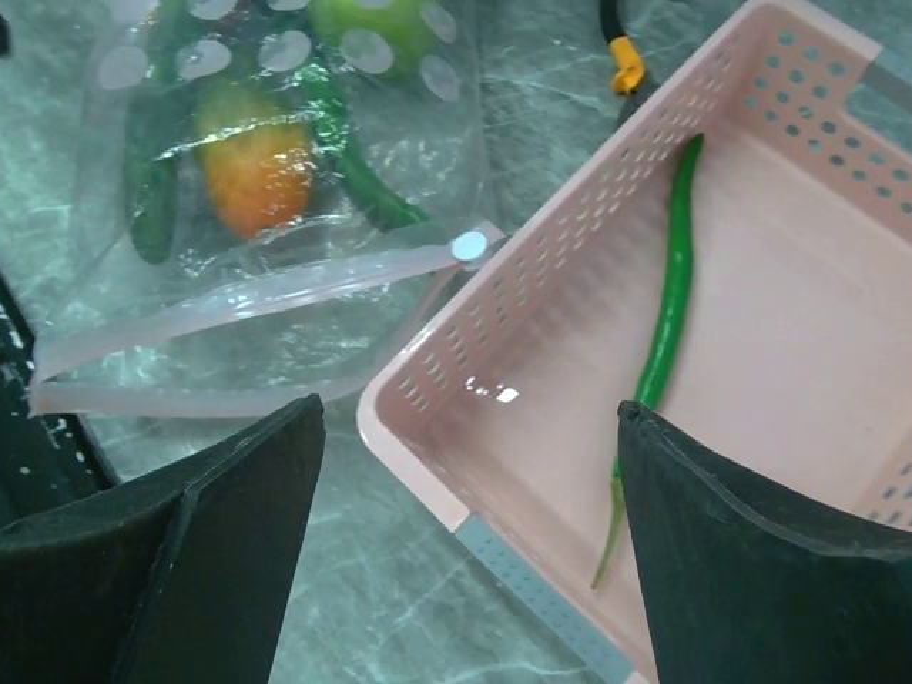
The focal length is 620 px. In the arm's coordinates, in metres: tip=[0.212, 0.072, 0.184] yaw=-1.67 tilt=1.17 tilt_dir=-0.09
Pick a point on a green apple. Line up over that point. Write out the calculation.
Green apple: pixel (379, 32)
Going straight down, the gripper lands at: (489, 478)
Offset right in the image ≈ -0.052 m
Offset up in the image ≈ 0.210 m
Image right, in the arm's axes = (cos(yaw), sin(yaw)) = (cos(-1.67), sin(-1.67)) = (-0.099, -0.995)
Image up, in the arm's axes = (-sin(yaw), cos(yaw)) = (0.995, -0.099)
Move = offset right · image right + offset up · image up = -0.052 · (-0.099, -0.995) + 0.210 · (0.995, -0.099) = (0.214, 0.031) m
Goal = tip + move = (0.212, 0.072) + (0.214, 0.031) = (0.426, 0.103) m
Distance to move = √(0.214² + 0.031²) = 0.216 m
Already lined up (within 0.02 m)? 0.216 ≥ 0.02, so no
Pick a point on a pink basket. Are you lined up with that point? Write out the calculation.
Pink basket: pixel (879, 366)
Going straight down, the gripper lands at: (489, 478)
Offset right in the image ≈ 0.208 m
Offset up in the image ≈ 0.057 m
Image right, in the arm's axes = (cos(yaw), sin(yaw)) = (cos(-1.67), sin(-1.67)) = (-0.099, -0.995)
Image up, in the arm's axes = (-sin(yaw), cos(yaw)) = (0.995, -0.099)
Move = offset right · image right + offset up · image up = 0.208 · (-0.099, -0.995) + 0.057 · (0.995, -0.099) = (0.036, -0.213) m
Goal = tip + move = (0.212, 0.072) + (0.036, -0.213) = (0.248, -0.141) m
Distance to move = √(0.036² + (-0.213)²) = 0.216 m
Lined up (within 0.02 m)? 0.216 ≥ 0.02, so no
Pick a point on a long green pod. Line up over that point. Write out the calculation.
Long green pod: pixel (677, 274)
Going straight down, the gripper lands at: (489, 478)
Offset right in the image ≈ 0.101 m
Offset up in the image ≈ 0.106 m
Image right, in the arm's axes = (cos(yaw), sin(yaw)) = (cos(-1.67), sin(-1.67)) = (-0.099, -0.995)
Image up, in the arm's axes = (-sin(yaw), cos(yaw)) = (0.995, -0.099)
Move = offset right · image right + offset up · image up = 0.101 · (-0.099, -0.995) + 0.106 · (0.995, -0.099) = (0.095, -0.111) m
Goal = tip + move = (0.212, 0.072) + (0.095, -0.111) = (0.307, -0.039) m
Distance to move = √(0.095² + (-0.111)²) = 0.146 m
Already lined up (within 0.02 m)? 0.146 ≥ 0.02, so no
